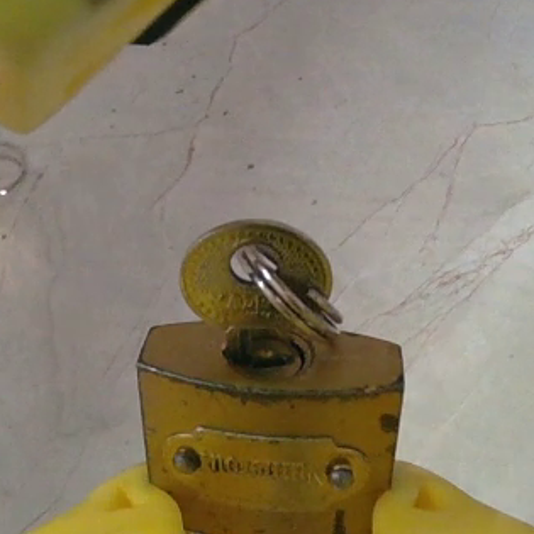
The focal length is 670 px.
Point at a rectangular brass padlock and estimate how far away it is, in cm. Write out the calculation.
Pixel: (267, 461)
Edges: (144, 427), (395, 446)
Size in the image = sqrt((395 - 144)^2 + (446 - 427)^2) = 252 px
Real size ≈ 2.8 cm
Distance from the camera = focal length * real size / size in the image = 670 * 2.8 / 252 = 7.4 cm
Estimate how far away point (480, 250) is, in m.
0.187
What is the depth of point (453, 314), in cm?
18.2
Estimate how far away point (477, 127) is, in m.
0.199
